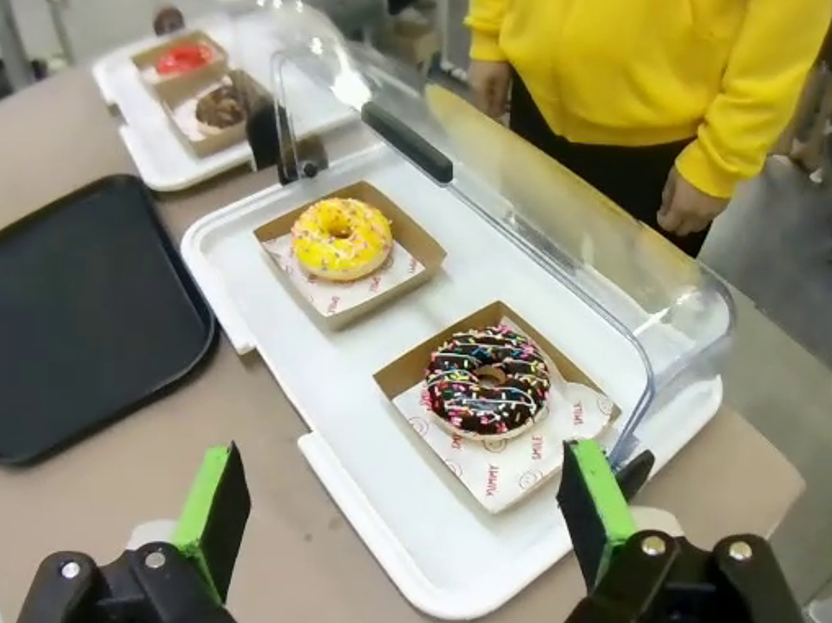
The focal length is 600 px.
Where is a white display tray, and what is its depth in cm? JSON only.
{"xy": [430, 535], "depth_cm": 38.6}
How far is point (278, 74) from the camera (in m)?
0.53
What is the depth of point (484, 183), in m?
0.35
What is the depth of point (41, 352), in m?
0.51
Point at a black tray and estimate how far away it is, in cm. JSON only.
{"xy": [85, 314], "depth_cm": 54.0}
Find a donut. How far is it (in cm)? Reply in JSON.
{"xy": [489, 380], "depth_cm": 46.2}
